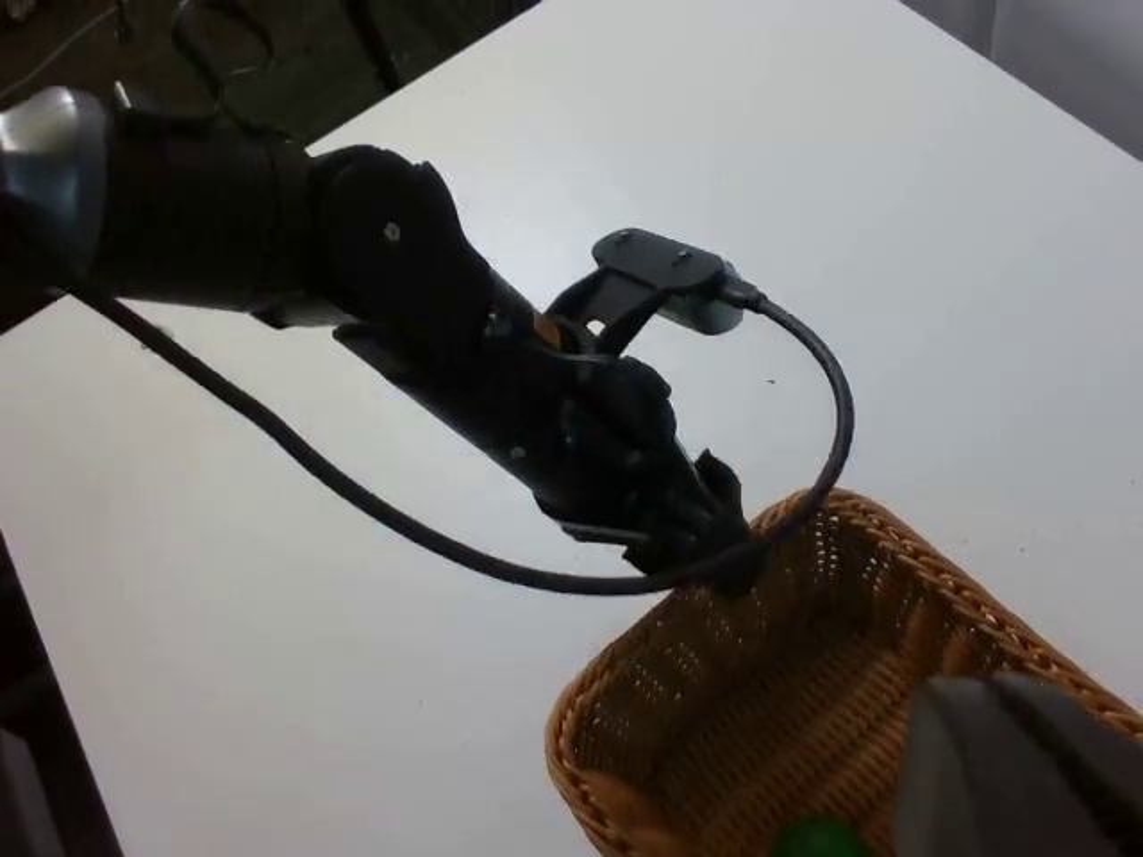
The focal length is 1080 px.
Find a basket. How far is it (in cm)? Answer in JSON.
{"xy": [740, 718], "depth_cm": 52.5}
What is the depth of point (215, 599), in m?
0.63
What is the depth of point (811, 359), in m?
0.62
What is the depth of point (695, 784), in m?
0.51
